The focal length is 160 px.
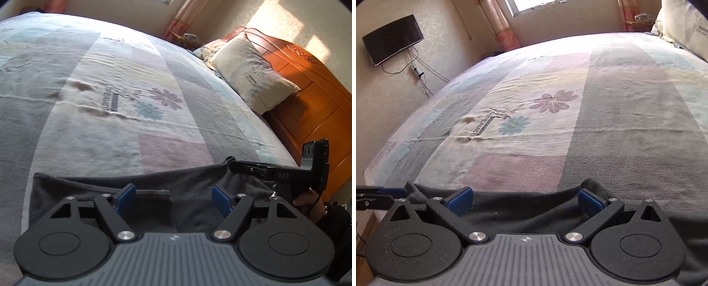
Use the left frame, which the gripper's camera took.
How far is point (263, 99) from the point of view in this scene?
2.842 ft

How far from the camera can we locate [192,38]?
1619 mm

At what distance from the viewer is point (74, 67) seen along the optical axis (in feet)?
1.097

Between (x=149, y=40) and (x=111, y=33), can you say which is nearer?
(x=111, y=33)

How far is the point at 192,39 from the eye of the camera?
1.624 m

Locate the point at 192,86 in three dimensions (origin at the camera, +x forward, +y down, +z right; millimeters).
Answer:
(620, -245, 72)

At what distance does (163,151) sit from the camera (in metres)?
0.305

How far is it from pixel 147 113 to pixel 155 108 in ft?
0.130

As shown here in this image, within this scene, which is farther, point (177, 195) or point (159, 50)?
point (159, 50)

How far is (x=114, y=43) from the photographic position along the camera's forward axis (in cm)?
58.5

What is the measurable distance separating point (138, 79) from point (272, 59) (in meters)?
1.185

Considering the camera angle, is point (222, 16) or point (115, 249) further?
point (222, 16)

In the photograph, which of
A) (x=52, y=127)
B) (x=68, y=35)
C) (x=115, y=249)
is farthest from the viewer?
(x=68, y=35)

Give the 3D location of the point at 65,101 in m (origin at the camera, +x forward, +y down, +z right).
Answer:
(0.252, -0.088, -0.205)

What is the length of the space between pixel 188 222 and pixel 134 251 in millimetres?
182

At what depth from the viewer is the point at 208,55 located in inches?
53.45

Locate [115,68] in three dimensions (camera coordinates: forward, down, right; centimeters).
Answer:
(42.9, -23.8, -17.8)

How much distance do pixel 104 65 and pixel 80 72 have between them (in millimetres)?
101

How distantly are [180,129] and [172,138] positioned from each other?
5.2cm

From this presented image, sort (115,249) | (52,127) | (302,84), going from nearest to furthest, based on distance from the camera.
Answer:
(115,249)
(52,127)
(302,84)

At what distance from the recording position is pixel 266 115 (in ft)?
3.210

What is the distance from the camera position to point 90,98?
29.5 cm

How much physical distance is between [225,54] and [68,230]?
4.305 ft
